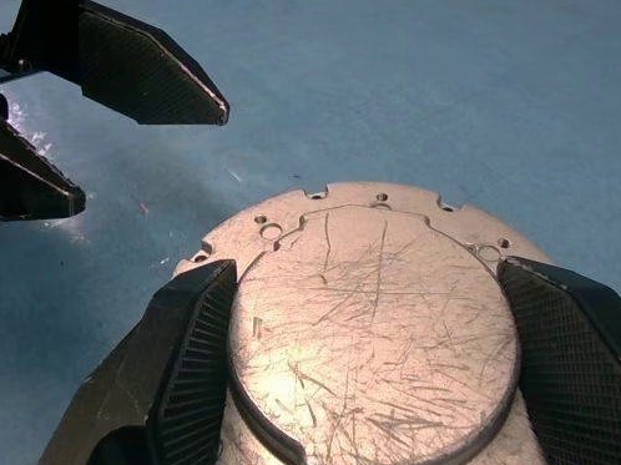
* **lens-to-spot at (272, 259) distance:** 4.2 inches
* **the spot at (54, 254) → the lid at (370, 325) length:** 4.8 inches
* **3D dist the spot at (333, 61) to the spot at (272, 259):** 7.4 inches
